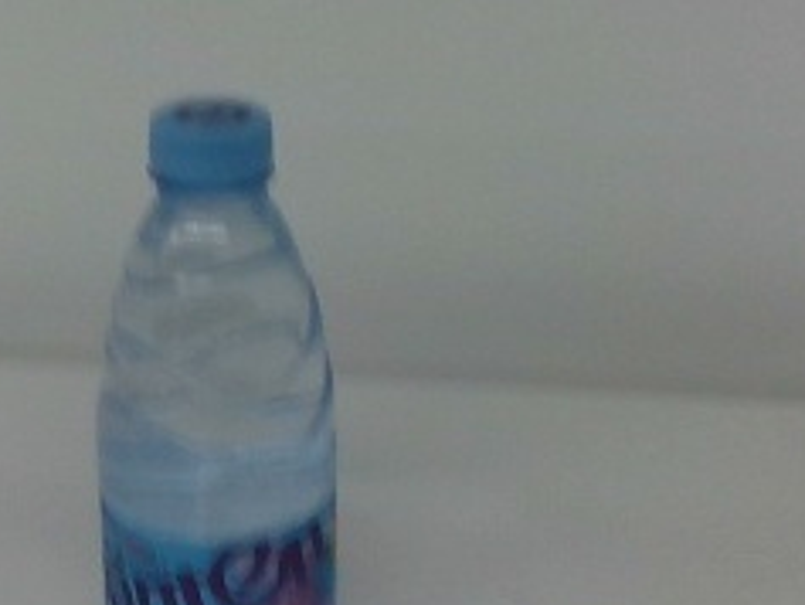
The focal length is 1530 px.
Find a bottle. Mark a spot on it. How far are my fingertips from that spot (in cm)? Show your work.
Where the fingertips would meet: pixel (369, 595), depth ~ 11.9 cm
Bottle: pixel (219, 450), depth ~ 37.9 cm
Forward = object depth - fingertip depth = 37.9 - 11.9 = 26.0 cm
Right of the fingertips ~ -2.1 cm
Down from the fingertips ~ 3.4 cm
Distance = sqrt(forward**2 + right**2 + down**2) = sqrt(26.0**2 + (-2.1)**2 + 3.4**2) = 26.3 cm
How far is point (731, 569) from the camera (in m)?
0.49
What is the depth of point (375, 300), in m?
0.64
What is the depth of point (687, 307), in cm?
63.6
